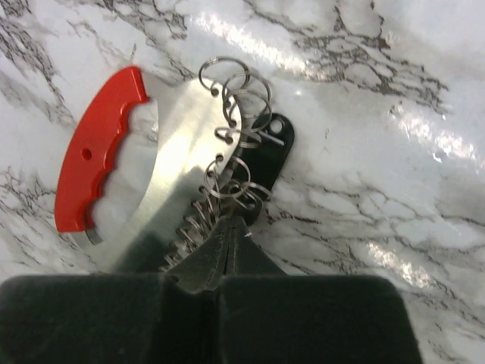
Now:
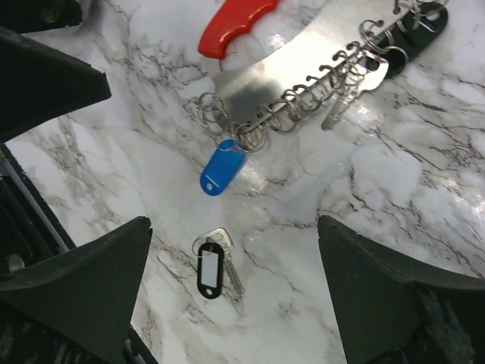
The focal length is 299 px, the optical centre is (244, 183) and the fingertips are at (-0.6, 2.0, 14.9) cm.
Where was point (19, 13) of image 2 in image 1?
out of view
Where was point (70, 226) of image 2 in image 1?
out of view
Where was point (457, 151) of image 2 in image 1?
[341, 262]
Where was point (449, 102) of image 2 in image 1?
[320, 214]
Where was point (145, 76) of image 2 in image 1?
[8, 206]
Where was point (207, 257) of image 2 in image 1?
out of view
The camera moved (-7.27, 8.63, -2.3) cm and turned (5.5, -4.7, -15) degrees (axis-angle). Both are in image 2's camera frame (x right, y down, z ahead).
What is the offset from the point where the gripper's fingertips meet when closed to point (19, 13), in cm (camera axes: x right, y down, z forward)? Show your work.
Match in image 1: out of view, so can't triangulate
Depth ≈ 15.4 cm
Right of the camera ≈ -11.8 cm
Down from the camera ≈ -8.9 cm
Offset = (right, down, depth) - fingertips = (-11.8, -8.9, 15.4) - (-0.6, 2.0, 14.9) = (-11.2, -10.9, 0.5) cm
Between the fingers? no
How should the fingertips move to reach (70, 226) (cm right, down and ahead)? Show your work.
Match in image 1: out of view, so can't triangulate
Depth ≈ 30.9 cm
Right of the camera ≈ -18.2 cm
Down from the camera ≈ 4.5 cm
Offset = (right, down, depth) - fingertips = (-18.2, 4.5, 30.9) - (-0.6, 2.0, 14.9) = (-17.6, 2.5, 16.0) cm
Between the fingers? no
